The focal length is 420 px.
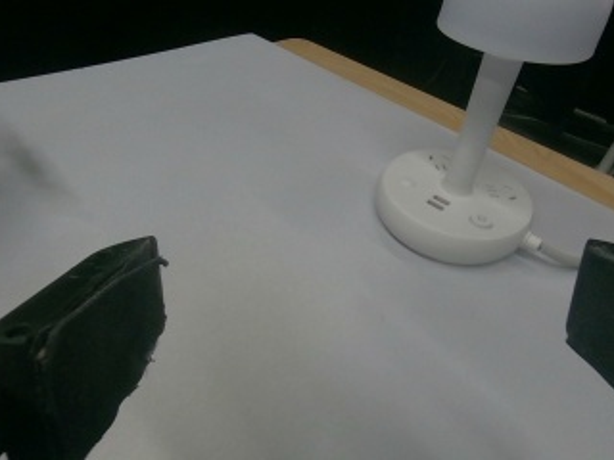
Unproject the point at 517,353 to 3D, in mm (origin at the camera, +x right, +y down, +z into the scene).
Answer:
(126, 74, 245)

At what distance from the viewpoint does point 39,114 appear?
417mm

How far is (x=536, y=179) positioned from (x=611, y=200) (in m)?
0.093

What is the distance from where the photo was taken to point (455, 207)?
297mm

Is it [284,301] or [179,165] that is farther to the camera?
[179,165]

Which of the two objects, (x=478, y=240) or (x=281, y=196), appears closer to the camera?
(x=478, y=240)

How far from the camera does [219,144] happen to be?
15.68 inches

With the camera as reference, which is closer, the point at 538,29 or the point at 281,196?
the point at 538,29

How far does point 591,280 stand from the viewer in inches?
3.10

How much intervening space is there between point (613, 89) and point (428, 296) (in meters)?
1.887

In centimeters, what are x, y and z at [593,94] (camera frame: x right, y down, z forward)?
(121.2, -57.2, 170.5)

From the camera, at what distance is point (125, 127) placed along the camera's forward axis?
41.0 centimetres

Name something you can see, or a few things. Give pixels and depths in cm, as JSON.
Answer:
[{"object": "shade", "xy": [526, 27], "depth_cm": 20.3}, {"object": "power button", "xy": [482, 221], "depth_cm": 28.7}]

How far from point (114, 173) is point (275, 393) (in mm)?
238

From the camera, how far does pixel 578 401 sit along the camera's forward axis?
8.84 inches

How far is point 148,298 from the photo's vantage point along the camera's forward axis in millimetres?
81

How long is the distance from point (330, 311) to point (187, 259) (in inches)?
4.13

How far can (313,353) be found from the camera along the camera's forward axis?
0.784 ft
